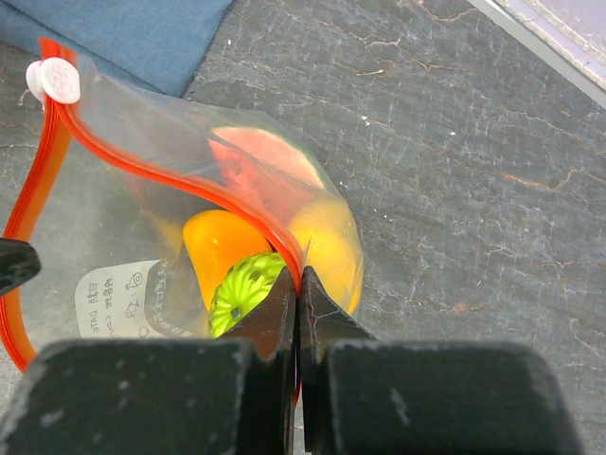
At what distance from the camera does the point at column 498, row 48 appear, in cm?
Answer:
45.3 centimetres.
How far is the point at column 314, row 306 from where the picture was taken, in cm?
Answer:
10.0 centimetres.
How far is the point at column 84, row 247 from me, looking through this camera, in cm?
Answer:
33.5 centimetres.
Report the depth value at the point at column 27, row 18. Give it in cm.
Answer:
32.7 centimetres.
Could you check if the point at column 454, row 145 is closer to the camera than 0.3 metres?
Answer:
No.
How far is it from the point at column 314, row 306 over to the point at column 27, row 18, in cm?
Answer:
39.6 centimetres.
